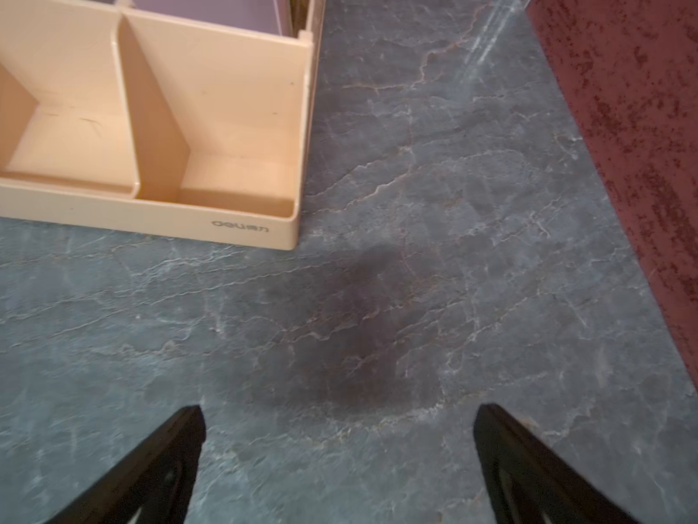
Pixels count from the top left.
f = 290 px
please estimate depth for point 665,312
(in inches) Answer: 9.4 inches
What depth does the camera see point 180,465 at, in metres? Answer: 0.084 metres
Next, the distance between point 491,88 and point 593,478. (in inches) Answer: 11.7 inches
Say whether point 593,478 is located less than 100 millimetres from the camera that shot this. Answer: no
